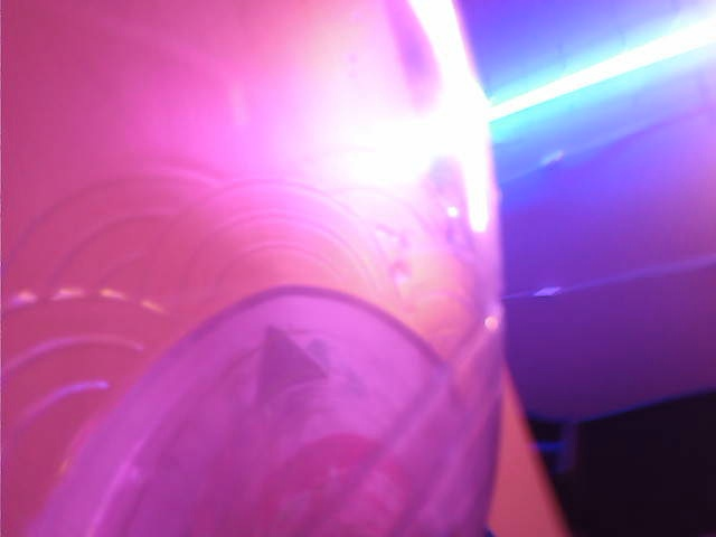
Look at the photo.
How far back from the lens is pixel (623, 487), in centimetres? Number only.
134.9
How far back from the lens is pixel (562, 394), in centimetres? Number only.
172.2
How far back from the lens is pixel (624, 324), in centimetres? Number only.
159.6
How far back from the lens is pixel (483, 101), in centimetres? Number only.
169.1
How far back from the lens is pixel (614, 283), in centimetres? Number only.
159.2
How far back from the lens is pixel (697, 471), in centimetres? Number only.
127.8
